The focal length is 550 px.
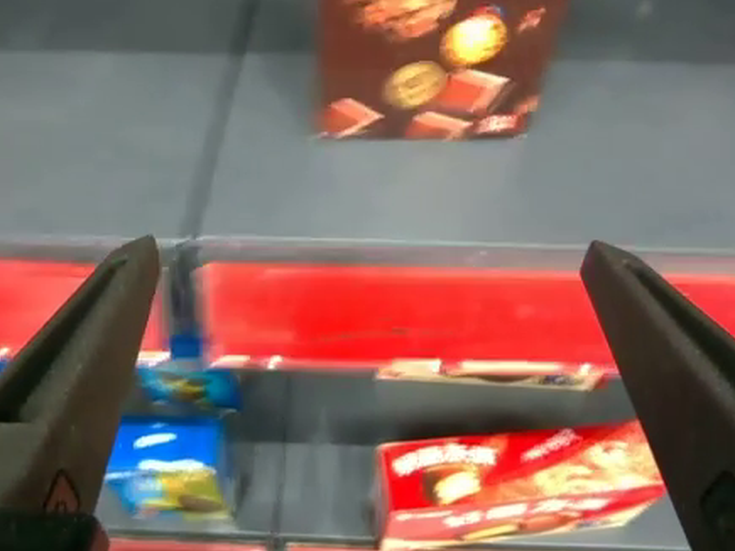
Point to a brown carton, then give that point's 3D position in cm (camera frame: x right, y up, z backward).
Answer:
(440, 46), at (2.7, 8.7, -21.1)

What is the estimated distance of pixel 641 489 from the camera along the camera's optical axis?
0.464 metres

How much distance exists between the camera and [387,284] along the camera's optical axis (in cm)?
20.0

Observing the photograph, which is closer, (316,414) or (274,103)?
(274,103)

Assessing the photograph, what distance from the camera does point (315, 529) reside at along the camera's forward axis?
531mm

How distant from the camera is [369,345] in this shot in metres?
0.213

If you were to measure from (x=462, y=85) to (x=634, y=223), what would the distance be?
86 millimetres

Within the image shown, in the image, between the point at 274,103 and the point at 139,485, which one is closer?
the point at 274,103

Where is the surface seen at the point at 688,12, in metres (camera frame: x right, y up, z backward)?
(0.182, 0.150, -0.323)

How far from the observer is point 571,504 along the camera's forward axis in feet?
1.537

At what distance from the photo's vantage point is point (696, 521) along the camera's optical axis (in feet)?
0.289

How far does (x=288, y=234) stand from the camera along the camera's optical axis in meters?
0.207

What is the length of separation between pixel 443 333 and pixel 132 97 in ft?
0.601

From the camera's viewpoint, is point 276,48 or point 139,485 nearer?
point 276,48

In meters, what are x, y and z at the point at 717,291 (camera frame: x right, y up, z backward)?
(0.126, -0.006, -0.207)

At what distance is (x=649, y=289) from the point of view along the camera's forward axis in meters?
0.108

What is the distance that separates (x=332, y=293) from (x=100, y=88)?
0.163m

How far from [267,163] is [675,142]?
17.8cm
